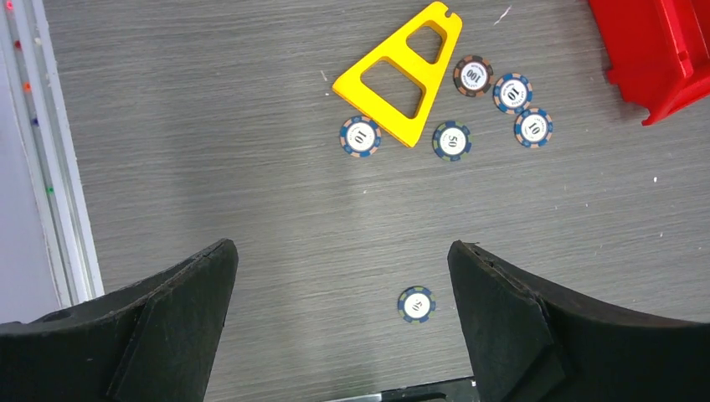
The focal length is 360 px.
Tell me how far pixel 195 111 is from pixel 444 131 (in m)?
0.242

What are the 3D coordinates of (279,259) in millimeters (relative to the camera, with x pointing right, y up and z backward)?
(-76, -58, -365)

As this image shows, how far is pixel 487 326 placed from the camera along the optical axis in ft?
0.360

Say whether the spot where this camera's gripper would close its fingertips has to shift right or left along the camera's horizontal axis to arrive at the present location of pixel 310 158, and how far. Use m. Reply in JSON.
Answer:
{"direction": "left", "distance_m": 0.041}

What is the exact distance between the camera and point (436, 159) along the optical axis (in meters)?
0.366

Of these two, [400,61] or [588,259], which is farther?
[588,259]

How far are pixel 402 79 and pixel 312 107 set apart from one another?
0.302ft

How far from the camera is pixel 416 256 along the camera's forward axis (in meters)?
0.376

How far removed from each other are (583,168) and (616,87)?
0.293ft

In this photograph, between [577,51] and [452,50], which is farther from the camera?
[577,51]

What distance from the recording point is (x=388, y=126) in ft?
1.128

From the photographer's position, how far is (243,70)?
0.343 m

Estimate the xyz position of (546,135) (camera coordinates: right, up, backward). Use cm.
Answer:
(19.7, 6.9, -37.0)

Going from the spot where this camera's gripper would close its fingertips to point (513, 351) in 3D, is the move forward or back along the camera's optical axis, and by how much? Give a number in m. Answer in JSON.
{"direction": "back", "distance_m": 0.055}

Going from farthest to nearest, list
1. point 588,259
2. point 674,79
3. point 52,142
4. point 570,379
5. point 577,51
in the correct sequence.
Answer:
point 588,259, point 577,51, point 52,142, point 674,79, point 570,379

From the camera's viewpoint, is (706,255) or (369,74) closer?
(369,74)

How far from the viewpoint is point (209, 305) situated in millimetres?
118

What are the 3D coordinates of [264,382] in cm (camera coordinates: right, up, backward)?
(-9.5, -19.0, -37.9)

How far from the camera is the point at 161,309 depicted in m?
0.087

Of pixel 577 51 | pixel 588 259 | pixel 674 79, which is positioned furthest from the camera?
pixel 588 259

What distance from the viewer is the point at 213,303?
120 millimetres

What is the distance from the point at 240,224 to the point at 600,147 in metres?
0.381

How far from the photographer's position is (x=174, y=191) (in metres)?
0.350

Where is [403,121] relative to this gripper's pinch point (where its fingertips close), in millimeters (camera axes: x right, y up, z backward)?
(50, 95, -195)

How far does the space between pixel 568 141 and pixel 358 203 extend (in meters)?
0.229

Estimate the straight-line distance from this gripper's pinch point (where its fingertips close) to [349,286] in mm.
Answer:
235

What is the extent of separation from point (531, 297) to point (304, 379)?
0.352 metres
